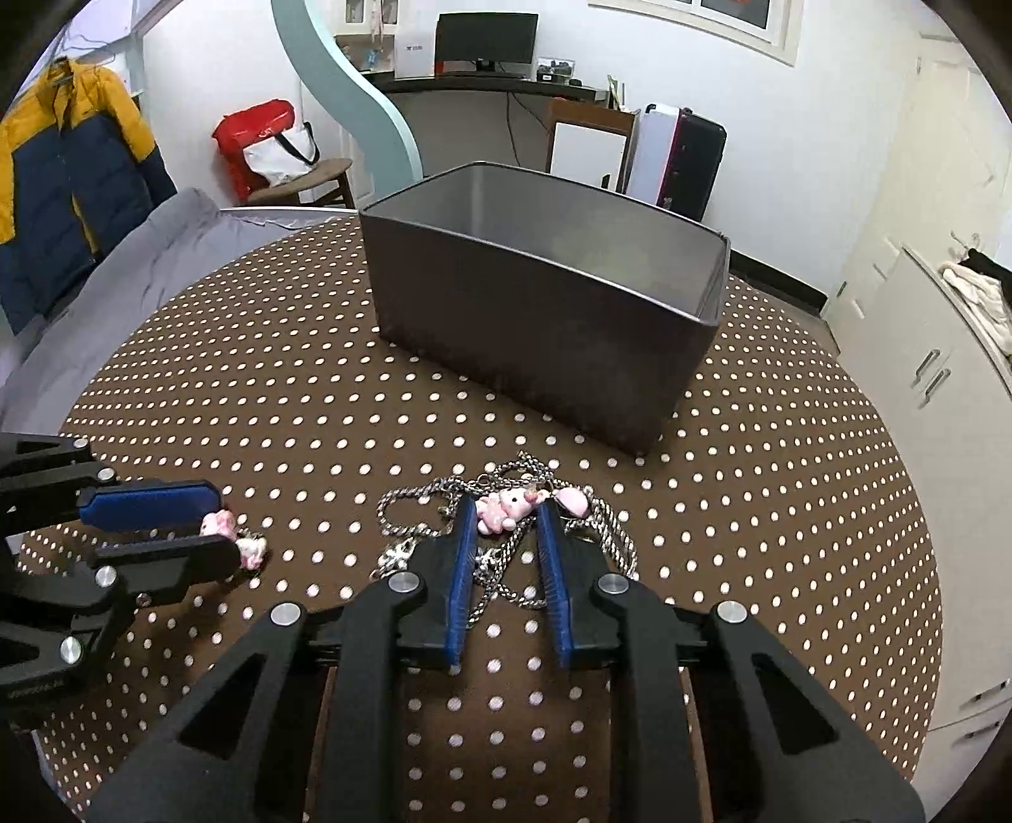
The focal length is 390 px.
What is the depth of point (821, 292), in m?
1.60
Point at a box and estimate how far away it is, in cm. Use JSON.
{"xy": [581, 301], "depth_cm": 11.4}
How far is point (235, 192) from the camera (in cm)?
115.2
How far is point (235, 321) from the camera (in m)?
0.19
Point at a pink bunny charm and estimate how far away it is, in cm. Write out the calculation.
Pixel: (500, 509)
Endpoints: (509, 489), (515, 528)
Size in the image = √((515 - 509)² + (528 - 489)²) = 39 px
Real size ≈ 1.3 cm
Distance from the camera = focal length · real size / size in the image = 390 · 1.3 / 39 = 13.0 cm
